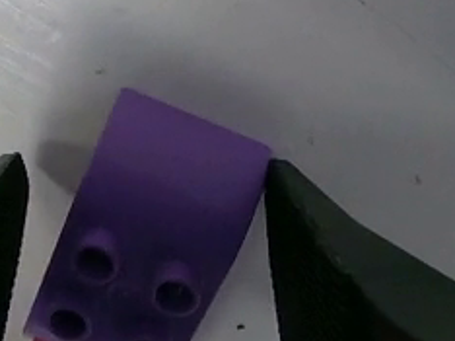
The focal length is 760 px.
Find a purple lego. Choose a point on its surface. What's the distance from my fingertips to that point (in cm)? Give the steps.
Where the fingertips would meet: pixel (141, 171), depth ≈ 14.9 cm
Purple lego: pixel (160, 217), depth ≈ 13.1 cm
Ahead = object depth - fingertip depth = 13.1 - 14.9 = -1.8 cm
Right of the fingertips ≈ 0.4 cm
Down from the fingertips ≈ 0.6 cm
Total distance = √(ahead² + right² + down²) = √((-1.8)² + 0.4² + 0.6²) = 1.9 cm
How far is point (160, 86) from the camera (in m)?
0.14
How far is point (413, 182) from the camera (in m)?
0.14
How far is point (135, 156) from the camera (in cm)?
13.3
